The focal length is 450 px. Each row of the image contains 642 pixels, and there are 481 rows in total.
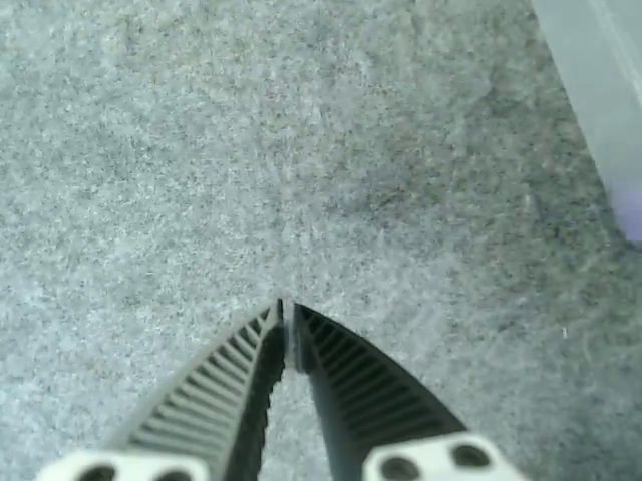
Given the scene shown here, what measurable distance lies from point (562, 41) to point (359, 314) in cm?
12.0

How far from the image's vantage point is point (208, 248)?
0.593ft

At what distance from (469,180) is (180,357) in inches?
5.33

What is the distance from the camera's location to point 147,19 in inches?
6.70

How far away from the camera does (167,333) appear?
18.9 centimetres

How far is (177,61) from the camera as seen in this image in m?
0.17

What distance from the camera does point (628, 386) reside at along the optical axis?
0.17 meters

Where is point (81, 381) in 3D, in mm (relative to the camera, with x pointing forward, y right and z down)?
(197, -103, 60)

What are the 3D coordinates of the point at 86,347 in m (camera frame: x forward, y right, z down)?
(0.194, -0.099, 0.045)

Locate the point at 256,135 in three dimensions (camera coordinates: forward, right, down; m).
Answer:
(0.172, -0.024, -0.040)

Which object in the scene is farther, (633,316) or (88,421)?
(88,421)

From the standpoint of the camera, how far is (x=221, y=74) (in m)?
0.17

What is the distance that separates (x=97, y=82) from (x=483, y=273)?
164 mm

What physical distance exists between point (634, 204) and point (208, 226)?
15.6 centimetres

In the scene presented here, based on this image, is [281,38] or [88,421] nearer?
[281,38]

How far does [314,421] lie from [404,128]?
121 millimetres

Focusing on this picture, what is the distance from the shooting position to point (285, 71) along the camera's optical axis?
0.547 ft

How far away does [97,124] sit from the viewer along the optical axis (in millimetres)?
179

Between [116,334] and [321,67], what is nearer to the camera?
[321,67]

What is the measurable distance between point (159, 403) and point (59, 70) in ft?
0.50

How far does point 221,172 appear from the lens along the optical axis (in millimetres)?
176
